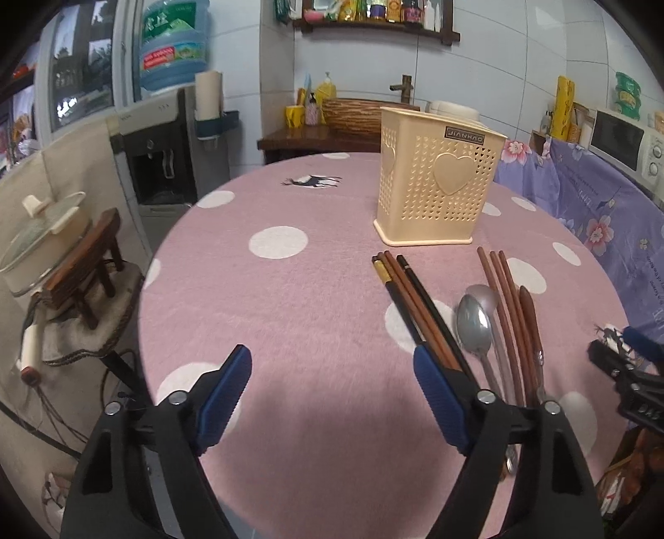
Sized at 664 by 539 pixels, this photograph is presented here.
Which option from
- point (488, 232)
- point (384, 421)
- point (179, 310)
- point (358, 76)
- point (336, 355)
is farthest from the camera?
point (358, 76)

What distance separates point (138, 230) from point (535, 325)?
121.9 centimetres

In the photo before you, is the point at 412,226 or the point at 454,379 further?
the point at 412,226

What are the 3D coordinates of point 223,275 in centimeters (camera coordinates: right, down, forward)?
(-11.5, -0.3, 25.0)

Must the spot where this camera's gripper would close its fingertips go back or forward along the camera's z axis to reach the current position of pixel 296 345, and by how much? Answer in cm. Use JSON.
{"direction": "forward", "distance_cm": 6.2}

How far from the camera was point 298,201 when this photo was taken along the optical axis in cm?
38.3

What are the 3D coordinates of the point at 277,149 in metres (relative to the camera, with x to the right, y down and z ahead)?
(-0.211, -0.494, 0.876)

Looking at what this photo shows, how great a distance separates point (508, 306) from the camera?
0.221 m

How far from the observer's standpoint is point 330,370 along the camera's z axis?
17.7 cm

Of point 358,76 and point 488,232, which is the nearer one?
point 488,232

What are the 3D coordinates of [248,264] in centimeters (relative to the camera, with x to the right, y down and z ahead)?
(-9.1, -1.5, 26.5)

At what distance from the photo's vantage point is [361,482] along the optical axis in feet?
0.379

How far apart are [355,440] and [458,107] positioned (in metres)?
0.880

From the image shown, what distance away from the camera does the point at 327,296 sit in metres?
0.233

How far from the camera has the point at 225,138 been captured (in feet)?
2.755

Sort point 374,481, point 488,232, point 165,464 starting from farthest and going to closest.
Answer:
1. point 488,232
2. point 374,481
3. point 165,464

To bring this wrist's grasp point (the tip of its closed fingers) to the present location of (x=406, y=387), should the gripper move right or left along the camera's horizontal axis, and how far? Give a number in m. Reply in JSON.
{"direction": "right", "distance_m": 0.053}

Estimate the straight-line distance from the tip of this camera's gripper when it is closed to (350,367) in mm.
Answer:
59

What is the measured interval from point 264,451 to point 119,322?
0.407 metres

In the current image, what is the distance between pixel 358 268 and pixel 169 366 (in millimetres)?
203

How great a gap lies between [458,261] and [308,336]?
0.200m

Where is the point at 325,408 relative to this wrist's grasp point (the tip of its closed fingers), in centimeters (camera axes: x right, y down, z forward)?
(-0.4, 5.2, 2.4)

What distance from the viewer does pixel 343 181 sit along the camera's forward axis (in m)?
0.451

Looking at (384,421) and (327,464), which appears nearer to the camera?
(327,464)

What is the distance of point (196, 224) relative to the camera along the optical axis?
332 mm

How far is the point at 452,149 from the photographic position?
217mm

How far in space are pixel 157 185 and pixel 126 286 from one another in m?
0.565
